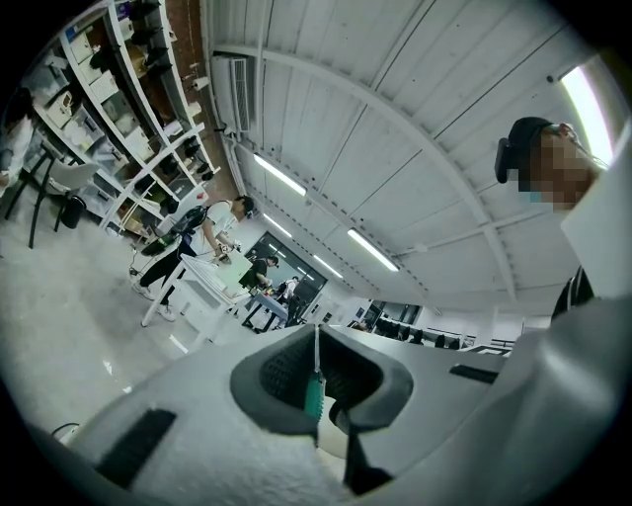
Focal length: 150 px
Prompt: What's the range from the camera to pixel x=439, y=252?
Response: 6.9 ft

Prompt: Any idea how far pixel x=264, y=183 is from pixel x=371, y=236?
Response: 10.8 ft

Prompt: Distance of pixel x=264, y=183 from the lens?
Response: 13.1 ft

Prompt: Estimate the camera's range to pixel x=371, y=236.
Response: 10.0 ft

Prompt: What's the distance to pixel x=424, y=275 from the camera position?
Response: 9.3 ft

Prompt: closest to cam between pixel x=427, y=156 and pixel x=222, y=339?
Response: pixel x=427, y=156

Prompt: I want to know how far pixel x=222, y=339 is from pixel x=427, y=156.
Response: 11.5 ft

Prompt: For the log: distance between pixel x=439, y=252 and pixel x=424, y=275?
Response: 3.1 ft

